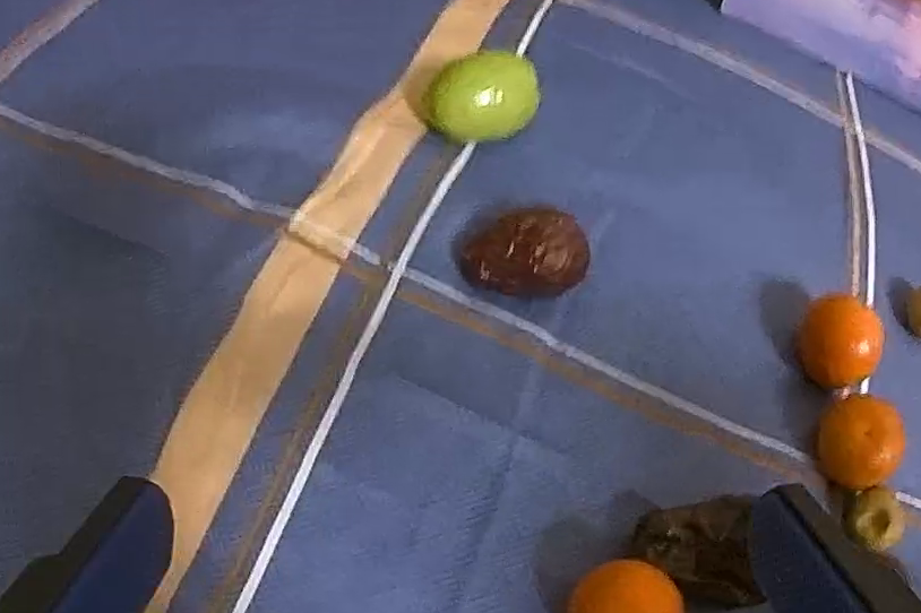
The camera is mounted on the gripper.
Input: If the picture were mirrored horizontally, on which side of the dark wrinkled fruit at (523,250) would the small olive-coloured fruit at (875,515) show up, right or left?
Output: left
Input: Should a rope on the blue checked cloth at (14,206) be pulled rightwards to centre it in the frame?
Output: yes
